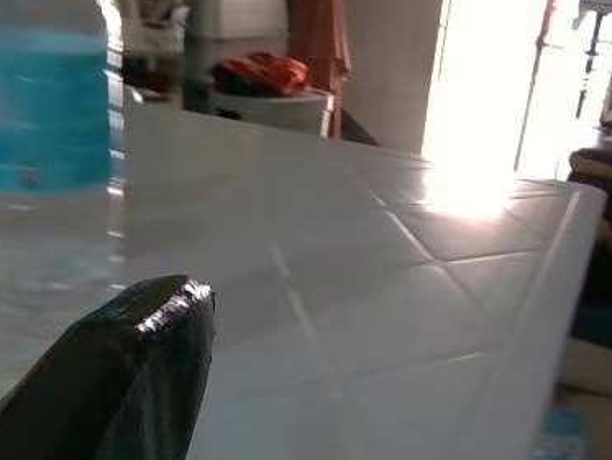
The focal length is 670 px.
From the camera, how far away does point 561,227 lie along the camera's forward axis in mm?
540

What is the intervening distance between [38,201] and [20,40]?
0.06 m

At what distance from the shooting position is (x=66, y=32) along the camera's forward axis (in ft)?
0.82

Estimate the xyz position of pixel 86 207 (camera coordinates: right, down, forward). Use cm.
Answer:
(-8.7, -0.8, 27.5)

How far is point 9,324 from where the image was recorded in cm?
28.4

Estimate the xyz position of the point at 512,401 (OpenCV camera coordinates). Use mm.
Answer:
(95, 79, 298)

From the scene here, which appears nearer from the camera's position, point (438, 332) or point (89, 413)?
point (89, 413)

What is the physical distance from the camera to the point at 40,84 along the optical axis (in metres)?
0.25

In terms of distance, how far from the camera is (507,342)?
352mm

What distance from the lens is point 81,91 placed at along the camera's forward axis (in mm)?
259

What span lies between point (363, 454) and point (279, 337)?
0.324 feet

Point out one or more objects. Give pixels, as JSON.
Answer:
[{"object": "water bottle", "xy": [27, 135]}]

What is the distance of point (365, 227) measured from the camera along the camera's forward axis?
0.52 metres

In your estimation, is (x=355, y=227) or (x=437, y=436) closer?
(x=437, y=436)

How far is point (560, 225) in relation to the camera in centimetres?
54.4

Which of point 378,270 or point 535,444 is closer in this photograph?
point 535,444

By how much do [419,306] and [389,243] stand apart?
0.338 feet

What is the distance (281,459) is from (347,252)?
0.734 ft
